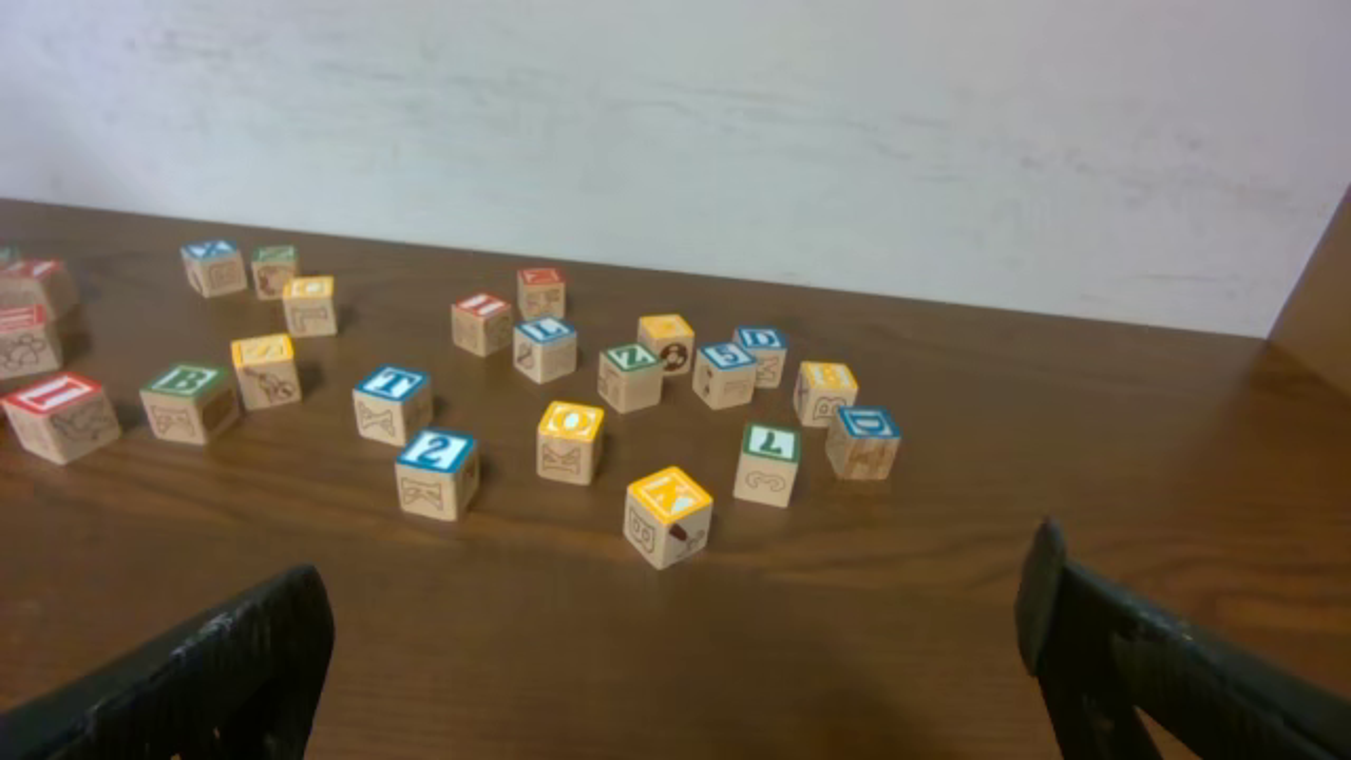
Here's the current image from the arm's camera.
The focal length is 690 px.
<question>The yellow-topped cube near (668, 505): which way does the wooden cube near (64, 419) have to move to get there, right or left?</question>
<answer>right</answer>
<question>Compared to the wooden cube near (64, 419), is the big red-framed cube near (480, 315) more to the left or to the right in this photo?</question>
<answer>right</answer>
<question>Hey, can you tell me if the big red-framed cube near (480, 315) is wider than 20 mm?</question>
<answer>yes</answer>
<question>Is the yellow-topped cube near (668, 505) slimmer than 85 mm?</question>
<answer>yes</answer>
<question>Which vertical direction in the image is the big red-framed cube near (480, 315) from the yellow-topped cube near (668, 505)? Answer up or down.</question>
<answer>up</answer>
